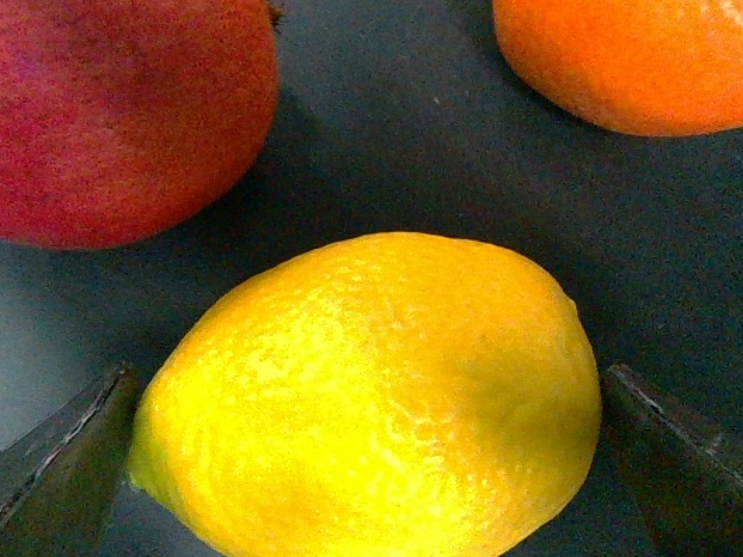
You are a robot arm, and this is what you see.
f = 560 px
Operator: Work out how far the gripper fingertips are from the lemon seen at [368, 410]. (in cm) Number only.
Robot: 2.2
